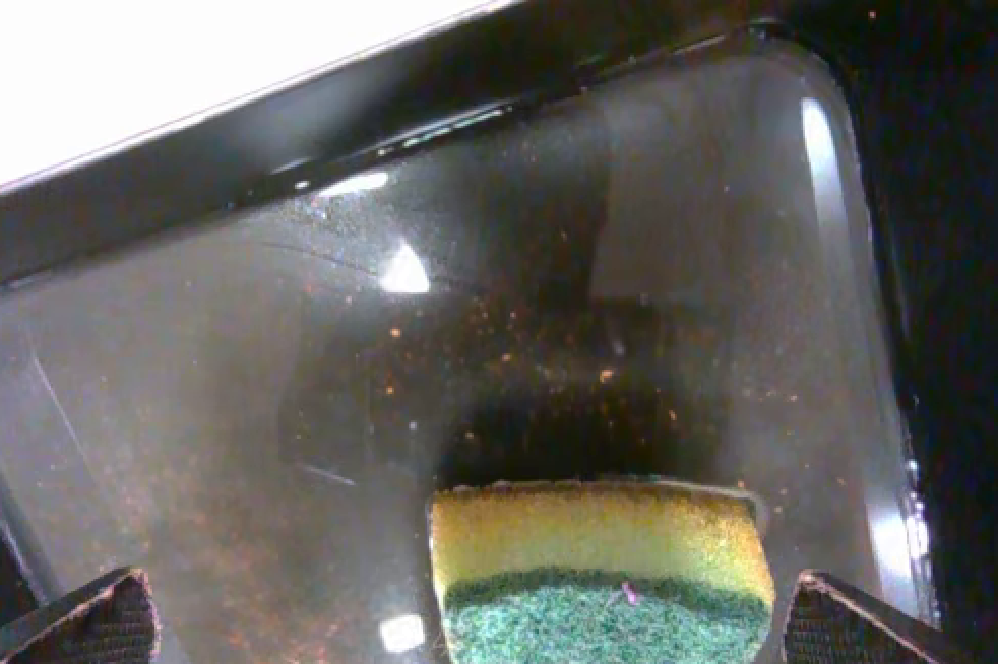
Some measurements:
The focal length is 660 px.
> The yellow-and-green sponge located at (606, 598), left or right of the fingertips, and how much?
2.2 cm to the right
> how far forward must the claw go to be level with the yellow-and-green sponge located at (606, 598)
0.8 cm
